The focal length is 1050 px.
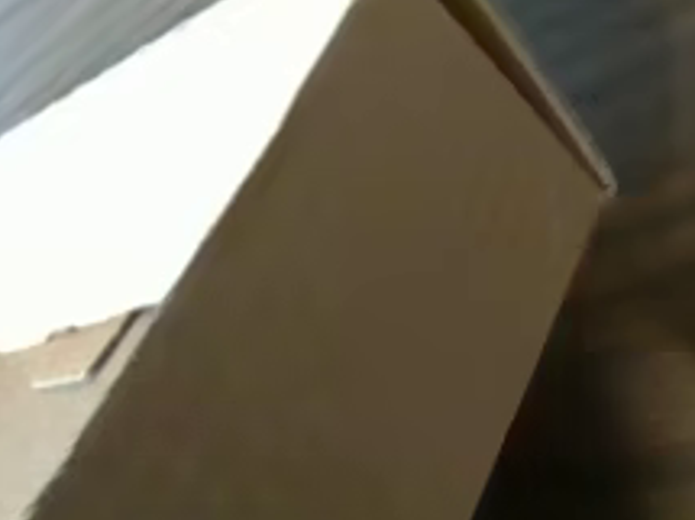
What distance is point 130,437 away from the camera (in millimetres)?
85

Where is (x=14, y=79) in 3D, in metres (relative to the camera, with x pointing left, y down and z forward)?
(0.086, -0.048, 0.301)

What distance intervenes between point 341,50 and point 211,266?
0.024 m

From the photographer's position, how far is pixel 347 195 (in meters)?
0.098

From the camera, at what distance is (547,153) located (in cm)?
11.3

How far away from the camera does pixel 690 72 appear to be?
12.9 cm

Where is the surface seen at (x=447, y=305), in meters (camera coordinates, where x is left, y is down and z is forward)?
(-0.010, 0.005, 0.105)

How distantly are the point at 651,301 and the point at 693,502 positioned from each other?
1.04 inches

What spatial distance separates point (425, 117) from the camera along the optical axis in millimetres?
104

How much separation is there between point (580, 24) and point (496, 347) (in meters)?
0.058

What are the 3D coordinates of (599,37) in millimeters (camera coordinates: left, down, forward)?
(-35, -31, 141)

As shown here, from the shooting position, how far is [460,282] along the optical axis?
4.15 inches

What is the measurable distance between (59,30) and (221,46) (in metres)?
0.166

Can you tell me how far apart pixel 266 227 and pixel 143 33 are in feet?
0.530

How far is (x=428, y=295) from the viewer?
0.103m

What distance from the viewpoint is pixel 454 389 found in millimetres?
105

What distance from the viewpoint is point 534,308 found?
11.1 cm
